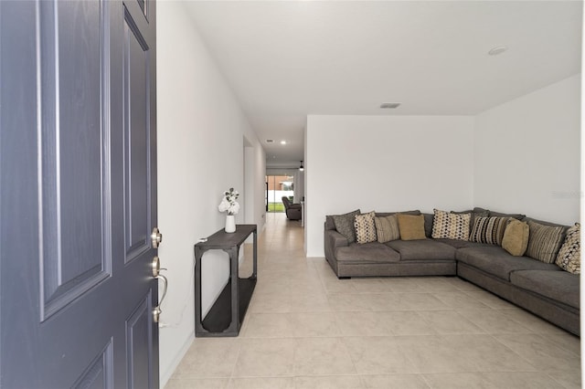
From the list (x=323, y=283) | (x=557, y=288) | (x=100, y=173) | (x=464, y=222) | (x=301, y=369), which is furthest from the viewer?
(x=464, y=222)

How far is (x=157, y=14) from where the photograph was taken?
150cm

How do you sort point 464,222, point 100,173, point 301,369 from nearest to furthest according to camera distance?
point 100,173 → point 301,369 → point 464,222

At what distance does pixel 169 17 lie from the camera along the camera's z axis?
1660mm

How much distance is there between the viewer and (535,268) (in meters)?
2.71

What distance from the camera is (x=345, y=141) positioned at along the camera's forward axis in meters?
4.61

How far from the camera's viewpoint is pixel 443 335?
2.20 m

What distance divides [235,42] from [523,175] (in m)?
4.33

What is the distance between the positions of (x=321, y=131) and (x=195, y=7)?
3.01m

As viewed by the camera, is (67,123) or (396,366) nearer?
(67,123)

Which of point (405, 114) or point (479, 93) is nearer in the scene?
point (479, 93)

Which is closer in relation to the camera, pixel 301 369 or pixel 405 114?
pixel 301 369

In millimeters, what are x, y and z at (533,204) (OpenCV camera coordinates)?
(3412, 136, 3469)

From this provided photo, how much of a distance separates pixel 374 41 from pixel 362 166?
258 cm

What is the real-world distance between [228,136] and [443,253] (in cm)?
353

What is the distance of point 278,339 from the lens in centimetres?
213

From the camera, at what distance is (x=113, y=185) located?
0.71 m

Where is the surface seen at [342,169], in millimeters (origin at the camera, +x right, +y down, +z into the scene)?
(939, -474, 4613)

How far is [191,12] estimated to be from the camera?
1.93m

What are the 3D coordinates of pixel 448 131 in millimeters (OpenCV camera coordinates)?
(2949, -1202, 4633)

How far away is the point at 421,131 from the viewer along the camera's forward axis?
4.65m

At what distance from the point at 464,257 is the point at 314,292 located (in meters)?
2.19

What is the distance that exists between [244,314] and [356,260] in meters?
1.79
